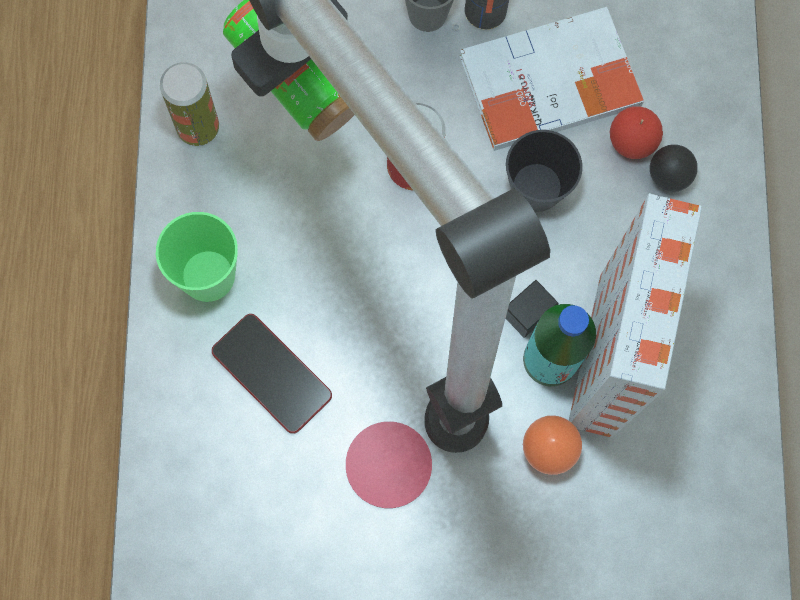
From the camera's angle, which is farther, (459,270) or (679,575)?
(679,575)

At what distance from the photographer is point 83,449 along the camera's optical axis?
2370 mm

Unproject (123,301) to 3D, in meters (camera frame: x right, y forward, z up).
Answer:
(-0.498, 2.438, -0.003)

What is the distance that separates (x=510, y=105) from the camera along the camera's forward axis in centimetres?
165.0

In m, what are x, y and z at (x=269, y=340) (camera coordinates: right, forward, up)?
(-0.153, 1.582, -0.047)

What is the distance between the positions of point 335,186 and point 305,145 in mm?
64

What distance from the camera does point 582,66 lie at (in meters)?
1.665

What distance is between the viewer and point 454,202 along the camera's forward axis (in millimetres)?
949

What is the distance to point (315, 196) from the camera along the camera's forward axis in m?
1.636

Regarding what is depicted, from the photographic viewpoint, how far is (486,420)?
5.039 feet

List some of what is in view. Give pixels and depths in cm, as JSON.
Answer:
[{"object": "box", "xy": [636, 317], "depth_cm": 129.3}, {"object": "book", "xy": [550, 77], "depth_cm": 166.0}]

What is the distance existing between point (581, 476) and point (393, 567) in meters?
0.239

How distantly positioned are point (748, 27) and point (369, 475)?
73.6 cm

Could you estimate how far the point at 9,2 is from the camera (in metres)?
2.582

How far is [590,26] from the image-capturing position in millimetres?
1678

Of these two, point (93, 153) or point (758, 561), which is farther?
point (93, 153)

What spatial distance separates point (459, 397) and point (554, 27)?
1.877ft

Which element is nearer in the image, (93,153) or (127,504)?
(127,504)
